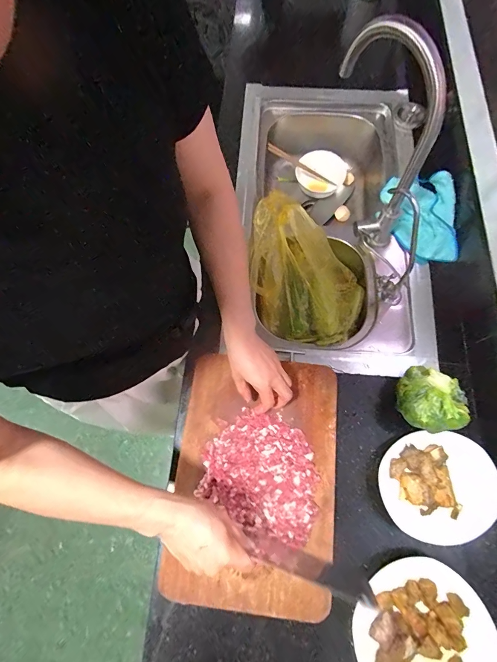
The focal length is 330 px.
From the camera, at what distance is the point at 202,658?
47.7 cm

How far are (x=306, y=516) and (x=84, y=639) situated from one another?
1.111m

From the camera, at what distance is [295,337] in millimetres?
690

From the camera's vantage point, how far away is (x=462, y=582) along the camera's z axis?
488 millimetres

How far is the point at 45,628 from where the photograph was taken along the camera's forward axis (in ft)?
3.544

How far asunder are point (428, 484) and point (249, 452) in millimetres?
299

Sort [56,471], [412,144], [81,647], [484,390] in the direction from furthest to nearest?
[81,647] > [412,144] > [484,390] > [56,471]

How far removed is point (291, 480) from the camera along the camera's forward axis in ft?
1.740

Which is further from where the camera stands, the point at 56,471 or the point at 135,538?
the point at 135,538

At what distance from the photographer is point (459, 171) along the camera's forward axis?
696 millimetres

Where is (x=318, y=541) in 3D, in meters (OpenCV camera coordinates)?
(0.110, 0.332, 0.509)

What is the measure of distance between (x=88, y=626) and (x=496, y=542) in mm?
1274

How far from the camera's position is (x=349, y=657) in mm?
480

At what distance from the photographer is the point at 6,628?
1083mm

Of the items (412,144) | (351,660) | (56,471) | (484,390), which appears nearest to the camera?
(56,471)

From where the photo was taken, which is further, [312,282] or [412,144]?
[412,144]

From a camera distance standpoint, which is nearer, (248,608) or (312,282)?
(248,608)

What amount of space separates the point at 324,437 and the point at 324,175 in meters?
0.741

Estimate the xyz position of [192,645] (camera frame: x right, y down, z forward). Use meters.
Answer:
(-0.084, 0.477, 0.487)

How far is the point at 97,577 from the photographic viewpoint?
44.43 inches

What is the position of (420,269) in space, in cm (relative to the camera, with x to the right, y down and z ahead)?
(37.0, -13.2, 70.3)

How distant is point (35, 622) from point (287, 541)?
1178mm

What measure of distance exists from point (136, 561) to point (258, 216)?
4.074ft
